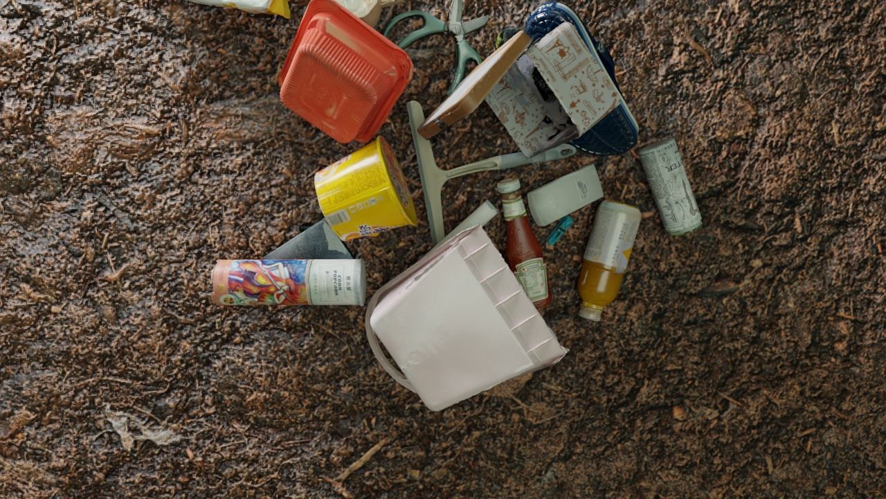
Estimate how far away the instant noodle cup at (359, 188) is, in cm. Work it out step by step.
Edges: (378, 136), (413, 225)
True span ≈ 13.9 cm
Span in pixels = √((413 - 378)² + (225 - 136)²) = 96 px
Focal length ≈ 640 px
Distance = focal length × true span / span in pixels = 640 × 13.9 / 96 = 92.7 cm
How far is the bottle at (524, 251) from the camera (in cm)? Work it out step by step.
Edges: (509, 178), (538, 308)
True span ≈ 20.6 cm
Span in pixels = √((538 - 509)² + (308 - 178)²) = 133 px
Distance = focal length × true span / span in pixels = 640 × 20.6 / 133 = 99.1 cm
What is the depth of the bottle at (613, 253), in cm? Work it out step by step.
Edges: (623, 203), (588, 319)
True span ≈ 19.2 cm
Span in pixels = √((623 - 588)² + (319 - 203)²) = 121 px
Distance = focal length × true span / span in pixels = 640 × 19.2 / 121 = 101.6 cm
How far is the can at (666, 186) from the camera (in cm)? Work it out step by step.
Edges: (655, 142), (685, 233)
True span ≈ 15.0 cm
Span in pixels = √((685 - 655)² + (233 - 142)²) = 96 px
Distance = focal length × true span / span in pixels = 640 × 15.0 / 96 = 100.0 cm
